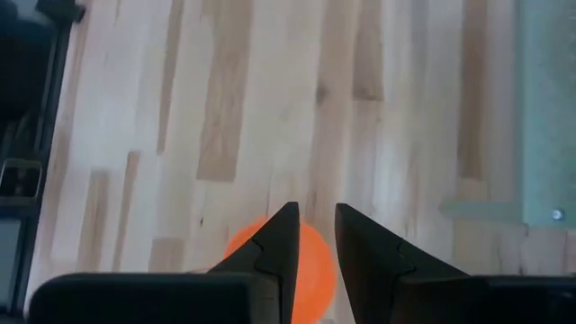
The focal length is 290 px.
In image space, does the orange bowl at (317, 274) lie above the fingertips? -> no
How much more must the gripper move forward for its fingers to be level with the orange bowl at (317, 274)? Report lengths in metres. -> 0.173
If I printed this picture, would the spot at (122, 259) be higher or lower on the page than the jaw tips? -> lower
